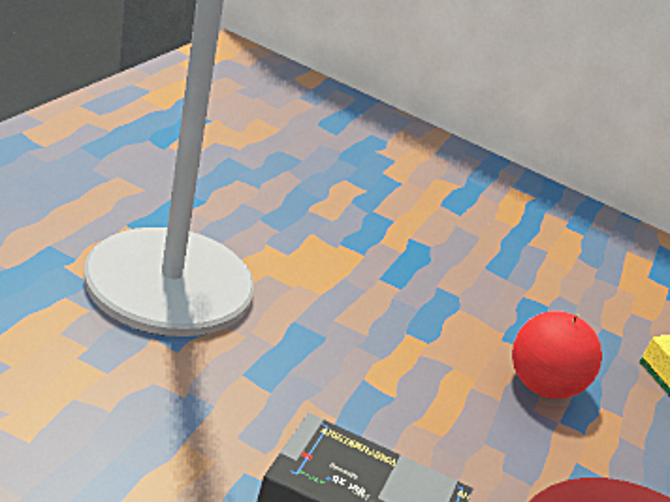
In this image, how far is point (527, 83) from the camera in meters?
1.098

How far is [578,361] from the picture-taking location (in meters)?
0.724

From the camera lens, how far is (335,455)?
0.559 meters

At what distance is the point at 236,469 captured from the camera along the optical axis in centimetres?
62.5

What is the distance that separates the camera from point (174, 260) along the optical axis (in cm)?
75.4

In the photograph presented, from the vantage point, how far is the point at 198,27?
2.122ft

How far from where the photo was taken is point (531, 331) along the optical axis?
0.744 meters
